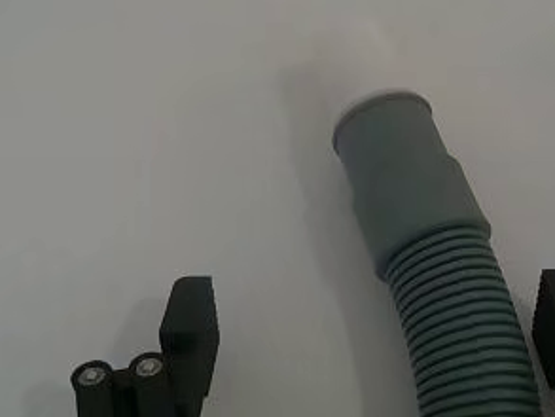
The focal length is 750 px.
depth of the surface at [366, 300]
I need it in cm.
About 17.6 centimeters.
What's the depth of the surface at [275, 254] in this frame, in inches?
About 7.3 inches from the camera.
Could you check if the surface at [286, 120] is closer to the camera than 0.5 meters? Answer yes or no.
yes
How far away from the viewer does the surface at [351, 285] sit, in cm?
Roughly 17.9 centimeters from the viewpoint.
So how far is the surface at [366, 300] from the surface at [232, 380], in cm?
approx 3.6 centimeters
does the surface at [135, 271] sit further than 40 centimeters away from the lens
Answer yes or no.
no
